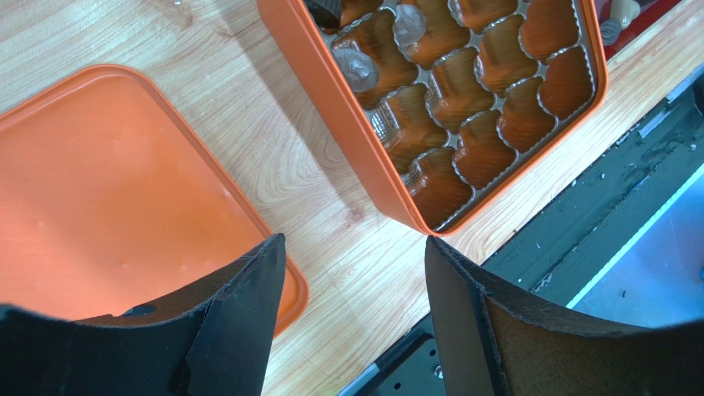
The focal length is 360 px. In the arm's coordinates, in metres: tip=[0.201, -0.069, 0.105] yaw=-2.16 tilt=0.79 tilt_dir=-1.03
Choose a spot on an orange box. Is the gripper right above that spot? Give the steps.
Orange box: pixel (497, 23)
Where the gripper would land: (297, 205)
Offset right in the picture ≈ 0.122 m
Offset up in the picture ≈ 0.119 m
Picture right, in the arm's axes = (cos(yaw), sin(yaw)) = (cos(-2.16), sin(-2.16)) = (-0.556, -0.831)
Picture up, in the arm's axes = (-sin(yaw), cos(yaw)) = (0.831, -0.556)
Move = offset right · picture right + offset up · picture up = 0.122 · (-0.556, -0.831) + 0.119 · (0.831, -0.556) = (0.031, -0.168) m
Goal = tip + move = (0.201, -0.069) + (0.031, -0.168) = (0.232, -0.237) m
Distance to move = √(0.031² + (-0.168)²) = 0.171 m
Lined up (within 0.02 m)? 0.171 ≥ 0.02, so no
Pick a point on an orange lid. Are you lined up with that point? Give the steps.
Orange lid: pixel (128, 215)
Where the gripper would land: (297, 205)
Offset right in the picture ≈ -0.097 m
Offset up in the picture ≈ 0.001 m
Picture right, in the arm's axes = (cos(yaw), sin(yaw)) = (cos(-2.16), sin(-2.16)) = (-0.556, -0.831)
Picture up, in the arm's axes = (-sin(yaw), cos(yaw)) = (0.831, -0.556)
Move = offset right · picture right + offset up · picture up = -0.097 · (-0.556, -0.831) + 0.001 · (0.831, -0.556) = (0.055, 0.080) m
Goal = tip + move = (0.201, -0.069) + (0.055, 0.080) = (0.256, 0.011) m
Distance to move = √(0.055² + 0.080²) = 0.097 m
Lined up (within 0.02 m)? 0.097 ≥ 0.02, so no
